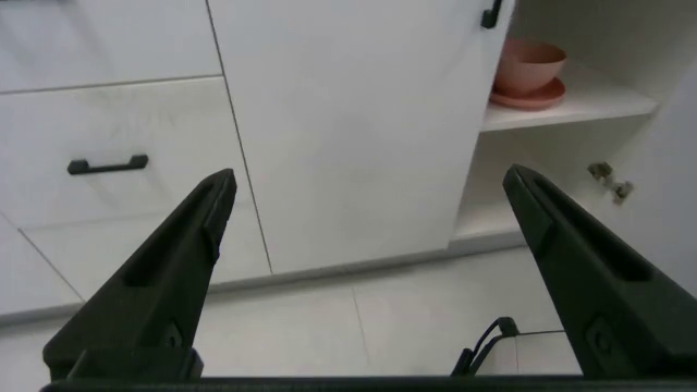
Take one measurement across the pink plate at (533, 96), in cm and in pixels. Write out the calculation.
Physical span ~ 13.3 cm
Opposite edges: (499, 104), (566, 89)
Apparent span = sqrt((566 - 499)**2 + (104 - 89)**2) = 69 px
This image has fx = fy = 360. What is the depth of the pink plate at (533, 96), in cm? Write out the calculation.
Distance from the camera = focal length * physical span / apparent span = 360 * 13.3 / 69 = 69.4 cm
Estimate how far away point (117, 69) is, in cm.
43.8
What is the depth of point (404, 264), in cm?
88.1
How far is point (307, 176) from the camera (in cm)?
59.2
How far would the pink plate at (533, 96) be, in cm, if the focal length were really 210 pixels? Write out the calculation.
Distance from the camera = focal length * physical span / apparent span = 210 * 13.3 / 69 = 40.5 cm
